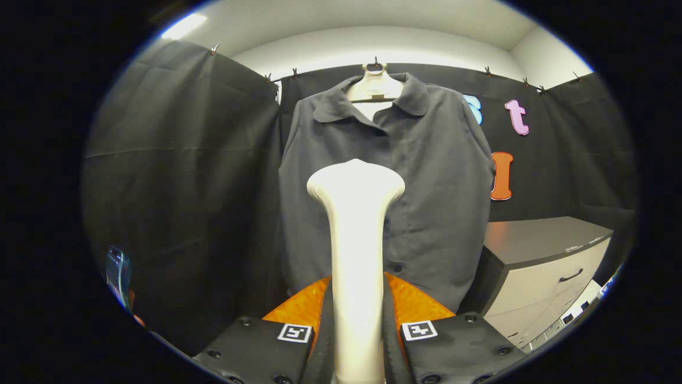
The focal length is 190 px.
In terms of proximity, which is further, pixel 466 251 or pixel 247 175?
pixel 247 175

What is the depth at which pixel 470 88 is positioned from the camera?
2.822 feet

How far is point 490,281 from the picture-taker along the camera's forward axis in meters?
0.250

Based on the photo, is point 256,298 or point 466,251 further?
point 256,298

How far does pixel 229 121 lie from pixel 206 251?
0.701m

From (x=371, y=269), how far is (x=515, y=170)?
126.8 cm

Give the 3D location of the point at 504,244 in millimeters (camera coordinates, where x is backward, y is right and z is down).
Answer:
(-301, 365, 135)

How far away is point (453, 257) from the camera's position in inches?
12.33

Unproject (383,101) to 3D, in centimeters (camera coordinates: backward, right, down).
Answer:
(-38.8, 9.2, -23.7)

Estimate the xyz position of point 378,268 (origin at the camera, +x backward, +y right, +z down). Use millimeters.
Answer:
(-116, 24, 58)

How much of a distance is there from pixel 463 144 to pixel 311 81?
1.296 metres

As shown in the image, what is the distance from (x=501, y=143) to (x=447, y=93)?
862 millimetres

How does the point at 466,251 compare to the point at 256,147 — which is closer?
the point at 466,251

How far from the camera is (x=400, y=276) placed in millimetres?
334

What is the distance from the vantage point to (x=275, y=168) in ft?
3.831

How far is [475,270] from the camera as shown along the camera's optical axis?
294 millimetres

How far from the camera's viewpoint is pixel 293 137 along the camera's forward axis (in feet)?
1.363

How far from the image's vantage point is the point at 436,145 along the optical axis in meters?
0.343

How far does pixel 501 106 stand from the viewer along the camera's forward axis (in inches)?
31.42

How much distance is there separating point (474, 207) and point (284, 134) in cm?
124.2

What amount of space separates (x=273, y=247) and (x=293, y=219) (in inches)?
31.89
